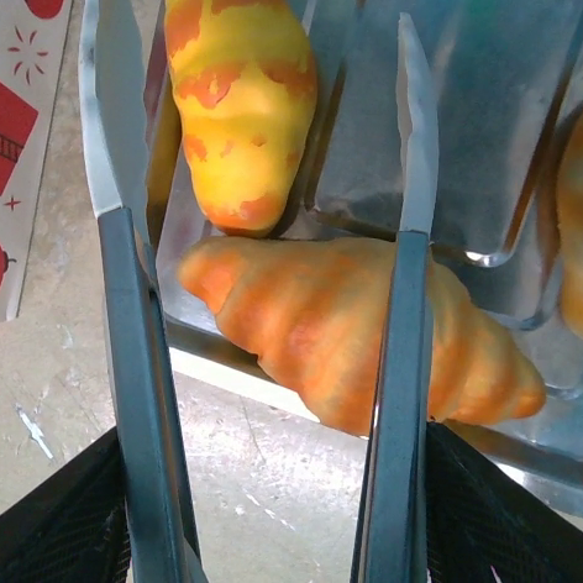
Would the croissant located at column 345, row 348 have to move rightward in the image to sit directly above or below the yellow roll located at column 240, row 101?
no
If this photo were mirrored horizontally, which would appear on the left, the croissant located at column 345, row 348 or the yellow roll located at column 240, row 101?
the croissant
